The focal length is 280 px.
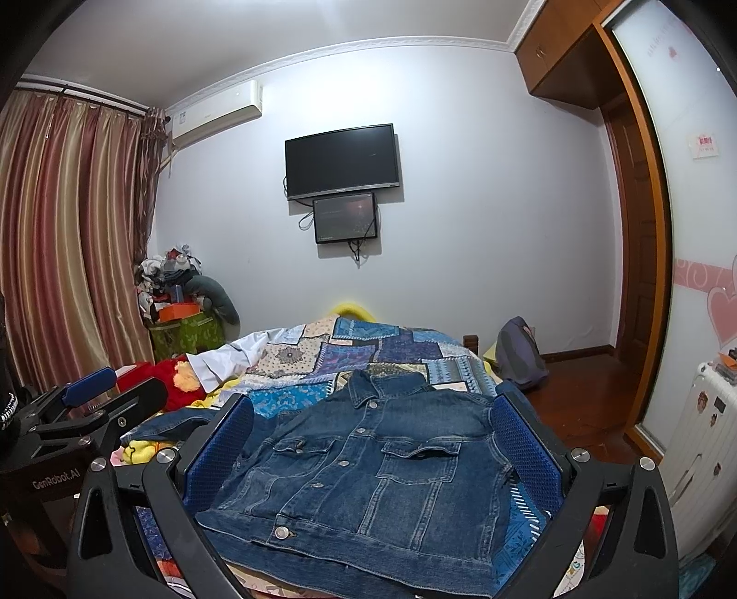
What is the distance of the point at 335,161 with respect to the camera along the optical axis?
5.421 feet

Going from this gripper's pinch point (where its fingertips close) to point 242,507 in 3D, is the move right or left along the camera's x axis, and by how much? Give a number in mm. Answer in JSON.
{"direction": "left", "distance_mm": 185}

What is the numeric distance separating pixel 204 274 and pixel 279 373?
157.3 cm

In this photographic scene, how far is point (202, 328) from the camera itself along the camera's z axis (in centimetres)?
175.0

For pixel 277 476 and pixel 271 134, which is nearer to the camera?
pixel 277 476

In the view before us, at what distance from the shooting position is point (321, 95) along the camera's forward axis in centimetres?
160.1

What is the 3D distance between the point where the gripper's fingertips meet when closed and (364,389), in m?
0.55

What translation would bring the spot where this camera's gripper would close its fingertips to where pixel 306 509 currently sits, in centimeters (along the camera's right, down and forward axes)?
(-7.9, 19.6, 13.7)

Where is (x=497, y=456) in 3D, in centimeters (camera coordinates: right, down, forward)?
(20.2, 23.4, 38.1)

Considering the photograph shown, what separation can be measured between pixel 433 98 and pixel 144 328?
8.743 ft

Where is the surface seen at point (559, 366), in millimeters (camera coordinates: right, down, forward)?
(1411, 416, 1773)

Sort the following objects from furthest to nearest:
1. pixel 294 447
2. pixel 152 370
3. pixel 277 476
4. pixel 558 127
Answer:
pixel 558 127 > pixel 152 370 > pixel 294 447 > pixel 277 476

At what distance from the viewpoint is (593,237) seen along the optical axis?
5.329 ft

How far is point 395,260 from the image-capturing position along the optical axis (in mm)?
1834

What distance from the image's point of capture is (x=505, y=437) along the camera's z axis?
0.10 metres

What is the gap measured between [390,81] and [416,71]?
21.5 cm

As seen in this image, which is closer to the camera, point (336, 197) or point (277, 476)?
point (277, 476)

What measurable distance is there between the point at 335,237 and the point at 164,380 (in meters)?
1.32

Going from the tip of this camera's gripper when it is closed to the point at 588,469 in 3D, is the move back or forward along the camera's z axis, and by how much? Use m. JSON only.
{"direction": "back", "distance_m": 0.076}

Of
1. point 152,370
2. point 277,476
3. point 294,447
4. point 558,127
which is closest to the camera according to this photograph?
point 277,476

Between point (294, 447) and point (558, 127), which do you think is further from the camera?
point (558, 127)

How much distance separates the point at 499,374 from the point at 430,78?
2134mm

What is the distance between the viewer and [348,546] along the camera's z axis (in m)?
0.21

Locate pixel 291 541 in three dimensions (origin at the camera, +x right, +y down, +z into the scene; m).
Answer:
(-0.088, 0.249, 0.221)

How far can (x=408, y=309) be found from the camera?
190.1 cm

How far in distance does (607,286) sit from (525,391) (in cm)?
117.5

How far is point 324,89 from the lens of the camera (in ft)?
5.21
